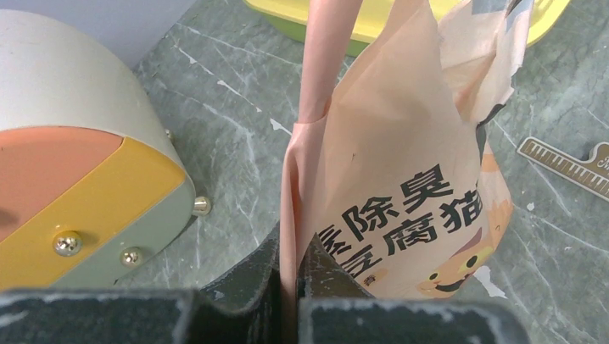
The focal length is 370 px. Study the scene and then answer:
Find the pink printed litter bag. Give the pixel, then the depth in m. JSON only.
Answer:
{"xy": [396, 174], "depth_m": 0.154}

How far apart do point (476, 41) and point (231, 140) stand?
14.76 inches

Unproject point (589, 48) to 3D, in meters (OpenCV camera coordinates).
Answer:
(0.298, -0.129, 0.375)

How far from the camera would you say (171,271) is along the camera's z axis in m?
0.441

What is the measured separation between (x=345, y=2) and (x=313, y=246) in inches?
2.72

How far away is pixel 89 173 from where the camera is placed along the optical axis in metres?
0.296

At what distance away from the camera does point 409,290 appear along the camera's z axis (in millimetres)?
213

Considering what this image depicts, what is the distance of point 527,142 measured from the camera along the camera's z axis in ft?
1.173

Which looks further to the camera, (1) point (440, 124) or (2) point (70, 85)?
(2) point (70, 85)

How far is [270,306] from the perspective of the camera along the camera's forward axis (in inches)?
2.69

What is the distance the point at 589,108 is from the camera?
35.4 cm

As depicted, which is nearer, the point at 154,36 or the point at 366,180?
the point at 366,180

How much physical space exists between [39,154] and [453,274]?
0.963 ft

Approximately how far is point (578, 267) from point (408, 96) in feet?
0.948

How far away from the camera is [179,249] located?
1.473ft

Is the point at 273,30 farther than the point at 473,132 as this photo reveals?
Yes

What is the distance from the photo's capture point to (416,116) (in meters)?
0.141

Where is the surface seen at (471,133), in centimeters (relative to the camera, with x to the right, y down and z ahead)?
(7.2, -1.7, 15.6)
